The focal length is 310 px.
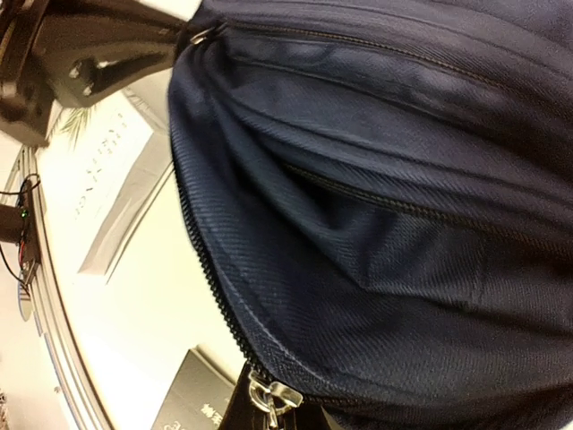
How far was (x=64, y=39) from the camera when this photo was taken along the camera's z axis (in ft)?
0.298

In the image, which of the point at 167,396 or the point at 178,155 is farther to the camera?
the point at 167,396

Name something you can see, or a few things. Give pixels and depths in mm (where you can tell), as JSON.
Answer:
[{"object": "black booklet", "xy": [192, 408], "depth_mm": 204}, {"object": "white palm-leaf book", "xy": [107, 179], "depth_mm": 251}, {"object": "large dark navy fabric backpack", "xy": [385, 224]}]

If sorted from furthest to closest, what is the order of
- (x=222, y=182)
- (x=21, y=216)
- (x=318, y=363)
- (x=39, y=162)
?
1. (x=39, y=162)
2. (x=21, y=216)
3. (x=222, y=182)
4. (x=318, y=363)

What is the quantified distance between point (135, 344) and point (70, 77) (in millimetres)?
234

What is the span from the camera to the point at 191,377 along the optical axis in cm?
21.0

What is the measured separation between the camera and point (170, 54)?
13.3cm

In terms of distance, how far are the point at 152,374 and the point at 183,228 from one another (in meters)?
0.136

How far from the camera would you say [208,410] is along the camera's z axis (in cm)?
19.8

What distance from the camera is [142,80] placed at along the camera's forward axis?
32.7 centimetres

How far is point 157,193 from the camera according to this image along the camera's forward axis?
269mm

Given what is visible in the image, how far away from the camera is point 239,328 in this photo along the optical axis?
97 millimetres

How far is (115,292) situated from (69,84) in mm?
223

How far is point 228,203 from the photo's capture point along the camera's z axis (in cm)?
11.1

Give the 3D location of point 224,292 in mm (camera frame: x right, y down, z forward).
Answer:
(-19, 26, 101)

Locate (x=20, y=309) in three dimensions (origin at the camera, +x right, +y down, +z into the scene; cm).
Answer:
(-45.4, 16.3, 38.9)

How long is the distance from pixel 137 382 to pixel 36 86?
26.1 centimetres

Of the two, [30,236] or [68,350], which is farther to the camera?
[30,236]
